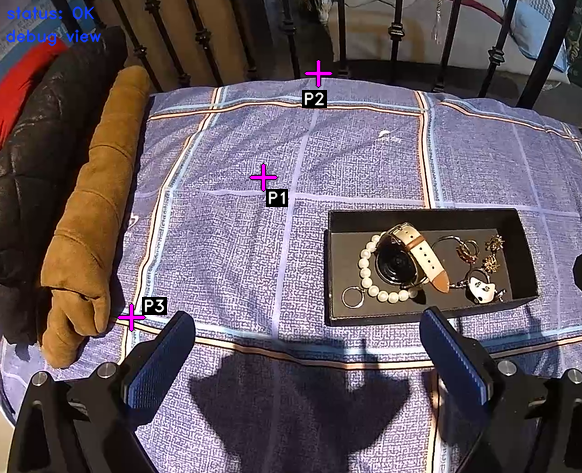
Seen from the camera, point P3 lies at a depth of 254 mm.
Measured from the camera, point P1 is 311 mm away.
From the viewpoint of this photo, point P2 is 1062 mm away.
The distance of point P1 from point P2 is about 994 mm.
